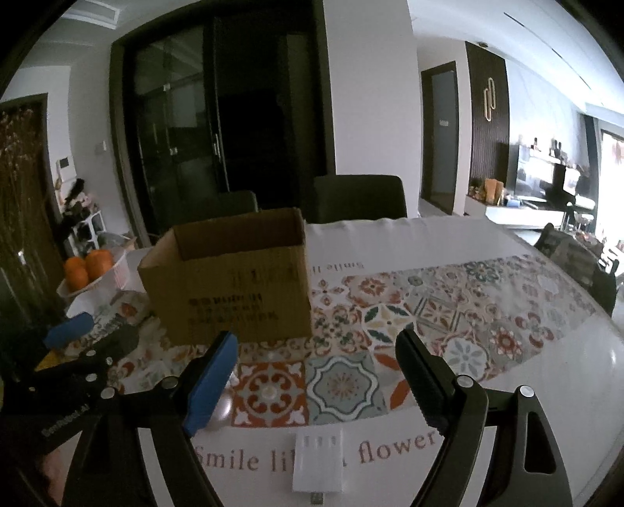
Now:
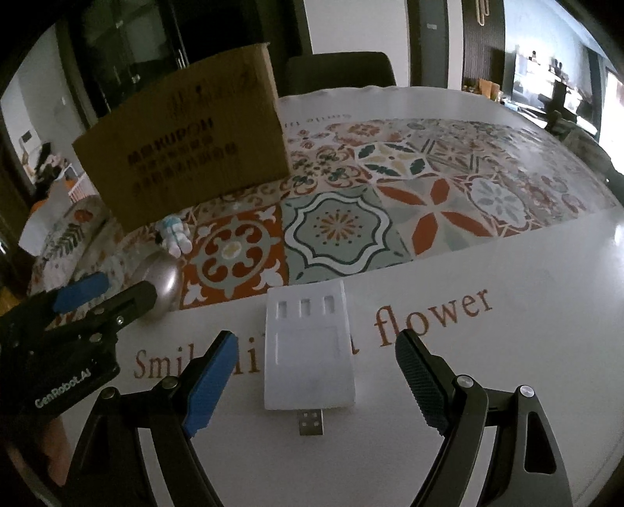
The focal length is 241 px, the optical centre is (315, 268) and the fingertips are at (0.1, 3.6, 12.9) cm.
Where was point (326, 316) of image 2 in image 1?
[330, 447]
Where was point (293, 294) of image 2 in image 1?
[313, 433]
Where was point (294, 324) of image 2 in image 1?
[312, 450]
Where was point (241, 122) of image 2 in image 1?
[282, 301]
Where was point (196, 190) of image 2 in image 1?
[240, 334]
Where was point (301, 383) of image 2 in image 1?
[313, 479]
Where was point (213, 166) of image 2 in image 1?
[256, 323]
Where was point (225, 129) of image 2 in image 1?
[270, 303]
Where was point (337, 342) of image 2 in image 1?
[335, 460]
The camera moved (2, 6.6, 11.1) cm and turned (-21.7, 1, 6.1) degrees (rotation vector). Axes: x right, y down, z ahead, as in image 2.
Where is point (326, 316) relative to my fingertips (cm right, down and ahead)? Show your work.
Match in image 1: (330, 447)
Lens distortion: too large to triangulate
Depth ≈ 13.3 cm
Right of the camera = (x − centre x) × depth / focal length = (326 − 315) × 13.3 / 241 = 0.6 cm
Down from the camera = (y − centre y) × depth / focal length = (316 − 268) × 13.3 / 241 = 2.6 cm
From the fingertips = (right, down, depth) − fingertips = (0.6, 2.6, 13.3) − (0.1, 3.6, 12.9) = (0.5, -1.0, 0.4) cm
Would the fingertips close on that exact spot? maybe
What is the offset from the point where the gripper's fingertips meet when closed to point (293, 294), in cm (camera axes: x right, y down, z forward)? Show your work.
Match in image 1: (313, 433)
Lens distortion: too large to triangulate
Depth ≈ 14.4 cm
Right of the camera = (x − centre x) × depth / focal length = (293 − 315) × 14.4 / 241 = -1.3 cm
Down from the camera = (y − centre y) × depth / focal length = (294 − 268) × 14.4 / 241 = 1.6 cm
From the fingertips = (right, down, depth) − fingertips = (-1.3, 1.6, 14.4) − (0.1, 3.6, 12.9) = (-1.4, -2.0, 1.5) cm
Would the fingertips close on that exact spot? no
